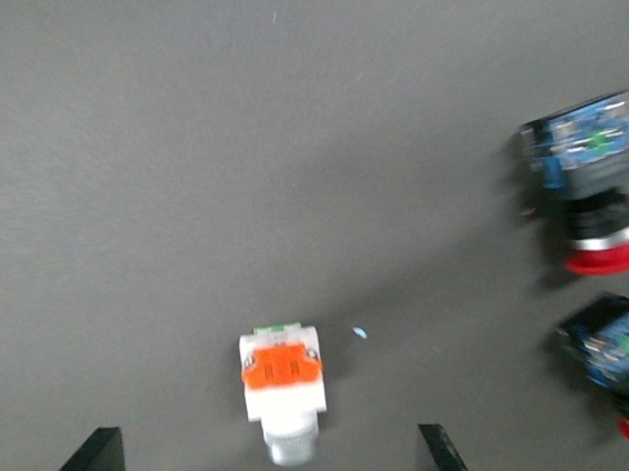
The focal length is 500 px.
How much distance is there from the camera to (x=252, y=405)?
22.4cm

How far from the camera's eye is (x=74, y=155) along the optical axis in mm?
230

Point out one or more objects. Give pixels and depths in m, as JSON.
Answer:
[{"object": "white-silvery button", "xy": [283, 394], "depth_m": 0.225}]

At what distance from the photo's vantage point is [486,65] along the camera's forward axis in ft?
0.795

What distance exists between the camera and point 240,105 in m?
0.234

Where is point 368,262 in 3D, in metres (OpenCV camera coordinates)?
(0.027, 0.014, 0.251)

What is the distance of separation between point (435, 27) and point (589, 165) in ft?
0.304

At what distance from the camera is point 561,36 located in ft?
0.799

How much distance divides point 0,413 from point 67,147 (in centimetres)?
14.0

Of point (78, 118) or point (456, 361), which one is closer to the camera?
point (78, 118)

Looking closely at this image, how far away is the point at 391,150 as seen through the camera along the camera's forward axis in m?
0.244

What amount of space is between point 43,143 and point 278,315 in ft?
0.446

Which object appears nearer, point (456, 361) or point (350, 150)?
point (350, 150)

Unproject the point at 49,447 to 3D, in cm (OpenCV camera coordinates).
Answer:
(-13.8, 11.1, 24.9)

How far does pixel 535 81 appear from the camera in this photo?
0.806ft

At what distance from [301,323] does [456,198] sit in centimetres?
9.9

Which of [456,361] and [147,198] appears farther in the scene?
[456,361]

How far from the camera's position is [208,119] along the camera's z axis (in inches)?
9.21
